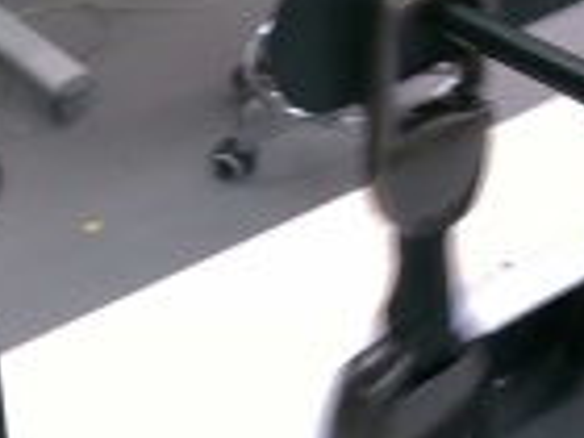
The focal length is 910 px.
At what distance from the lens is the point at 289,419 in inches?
11.89

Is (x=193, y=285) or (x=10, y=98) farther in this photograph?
(x=10, y=98)

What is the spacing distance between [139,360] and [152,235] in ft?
3.185

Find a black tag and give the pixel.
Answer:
(419, 435)

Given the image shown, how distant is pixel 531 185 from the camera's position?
15.59 inches

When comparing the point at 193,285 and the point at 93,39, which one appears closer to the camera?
the point at 193,285

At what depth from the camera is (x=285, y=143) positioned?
4.685 ft

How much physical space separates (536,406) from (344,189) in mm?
1052

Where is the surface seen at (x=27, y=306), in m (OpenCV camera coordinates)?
(-0.354, 0.120, 1.219)

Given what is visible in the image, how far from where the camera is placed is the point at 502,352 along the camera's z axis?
0.288 m

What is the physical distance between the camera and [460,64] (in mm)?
146

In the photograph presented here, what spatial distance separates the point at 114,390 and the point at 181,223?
990 mm

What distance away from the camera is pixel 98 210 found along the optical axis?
53.12 inches

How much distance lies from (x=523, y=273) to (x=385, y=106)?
9.13 inches

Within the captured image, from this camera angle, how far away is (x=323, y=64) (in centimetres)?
13.3

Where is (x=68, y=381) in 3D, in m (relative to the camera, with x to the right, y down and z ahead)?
(-0.084, 0.062, 0.340)

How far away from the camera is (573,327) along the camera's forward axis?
0.964 ft
